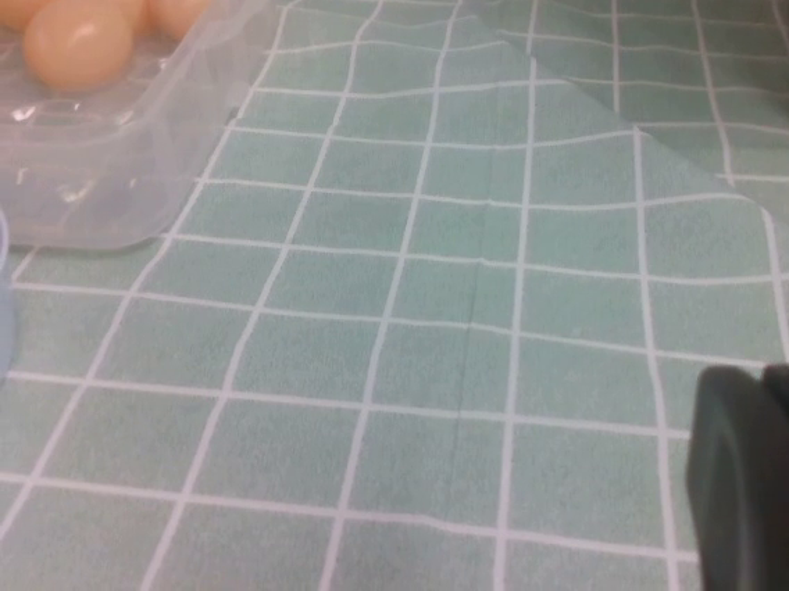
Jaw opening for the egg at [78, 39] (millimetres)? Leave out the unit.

51

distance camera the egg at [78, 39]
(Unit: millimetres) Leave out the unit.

404

